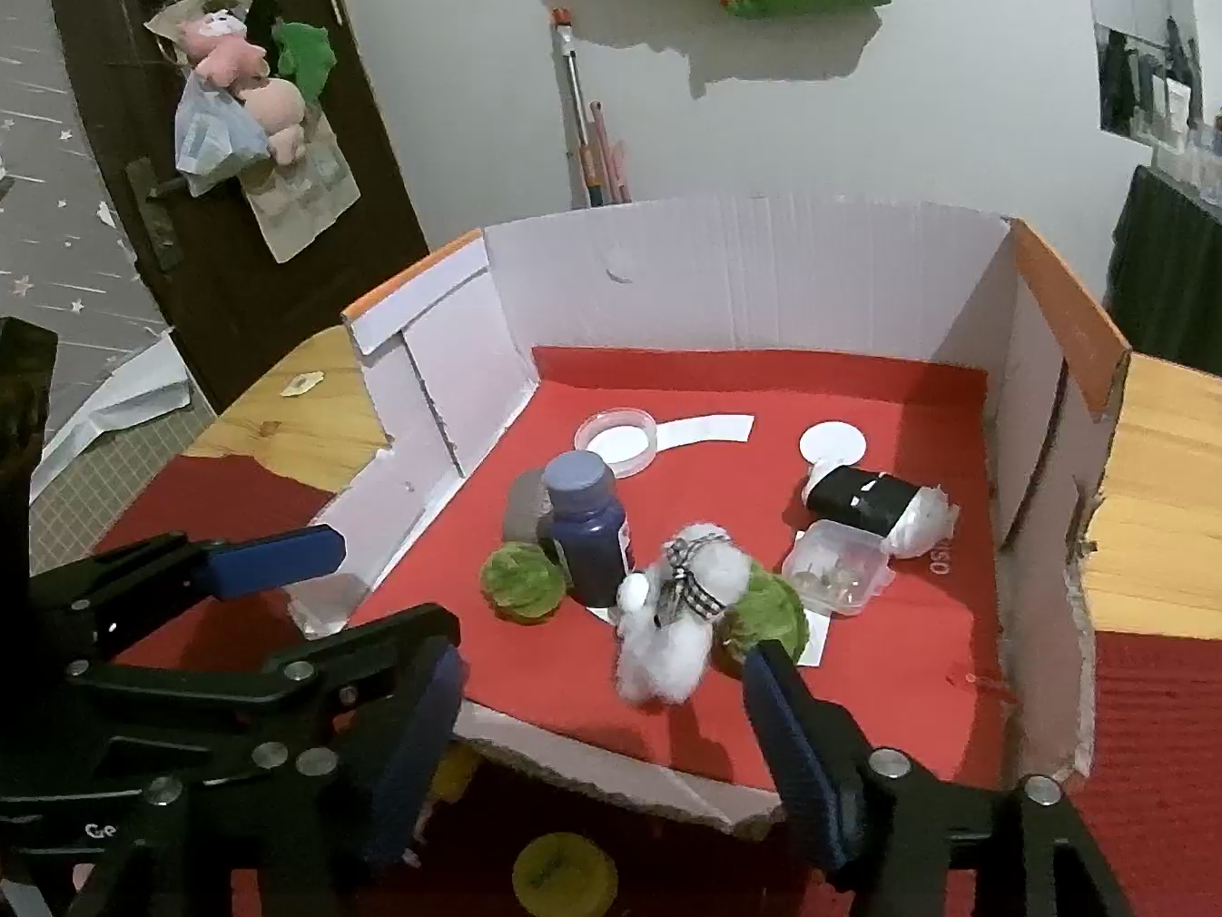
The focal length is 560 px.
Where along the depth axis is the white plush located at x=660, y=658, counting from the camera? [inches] 6.0
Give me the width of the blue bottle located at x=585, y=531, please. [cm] 3.1
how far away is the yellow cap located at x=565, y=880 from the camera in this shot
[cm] 13.4
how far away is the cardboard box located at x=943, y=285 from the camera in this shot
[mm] 203
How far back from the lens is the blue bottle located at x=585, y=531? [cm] 19.1
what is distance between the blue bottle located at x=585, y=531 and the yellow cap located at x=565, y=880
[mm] 114
